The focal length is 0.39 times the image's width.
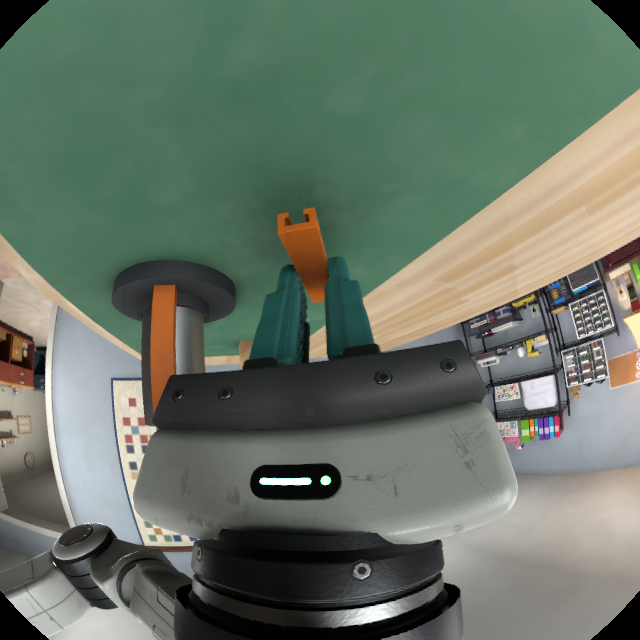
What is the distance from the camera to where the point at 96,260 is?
0.126 m

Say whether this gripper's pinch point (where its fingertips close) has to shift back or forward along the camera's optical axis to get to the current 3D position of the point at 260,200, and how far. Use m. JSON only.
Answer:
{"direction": "back", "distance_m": 0.032}

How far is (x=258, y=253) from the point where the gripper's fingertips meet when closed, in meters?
0.051

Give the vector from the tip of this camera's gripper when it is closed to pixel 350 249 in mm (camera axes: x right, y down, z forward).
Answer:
(25, -29, 32)

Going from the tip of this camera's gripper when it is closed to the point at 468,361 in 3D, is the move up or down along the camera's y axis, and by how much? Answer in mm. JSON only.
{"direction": "down", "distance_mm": 35}

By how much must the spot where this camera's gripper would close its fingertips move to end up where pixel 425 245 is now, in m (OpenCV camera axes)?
(0.088, -0.037, 0.037)

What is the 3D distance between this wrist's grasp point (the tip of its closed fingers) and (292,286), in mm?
31

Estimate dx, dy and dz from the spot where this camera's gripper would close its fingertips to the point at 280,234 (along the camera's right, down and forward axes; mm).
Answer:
(-15, -12, -51)

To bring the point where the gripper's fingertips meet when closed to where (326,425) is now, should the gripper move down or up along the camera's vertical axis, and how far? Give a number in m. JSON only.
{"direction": "down", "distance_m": 0.049}

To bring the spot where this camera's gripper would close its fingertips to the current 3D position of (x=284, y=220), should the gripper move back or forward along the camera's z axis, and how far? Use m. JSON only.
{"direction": "back", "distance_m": 0.049}

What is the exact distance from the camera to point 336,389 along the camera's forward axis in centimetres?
6.1

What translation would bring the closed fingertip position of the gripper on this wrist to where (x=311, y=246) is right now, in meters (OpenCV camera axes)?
(-0.002, -0.010, -0.039)

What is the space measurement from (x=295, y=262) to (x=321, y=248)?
0.017 m

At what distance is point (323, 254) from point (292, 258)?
1.5cm

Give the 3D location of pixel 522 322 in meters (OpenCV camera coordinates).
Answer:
(2.065, 0.025, 1.998)

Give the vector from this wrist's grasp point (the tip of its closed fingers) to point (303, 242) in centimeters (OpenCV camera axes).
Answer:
(-0.5, -1.1, -4.3)

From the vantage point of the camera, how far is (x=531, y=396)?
1.577m

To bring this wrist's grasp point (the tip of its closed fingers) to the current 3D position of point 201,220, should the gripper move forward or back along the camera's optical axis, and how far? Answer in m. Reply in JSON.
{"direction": "back", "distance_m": 0.027}

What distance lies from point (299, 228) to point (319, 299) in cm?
8.5

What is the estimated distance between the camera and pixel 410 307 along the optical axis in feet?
1.305
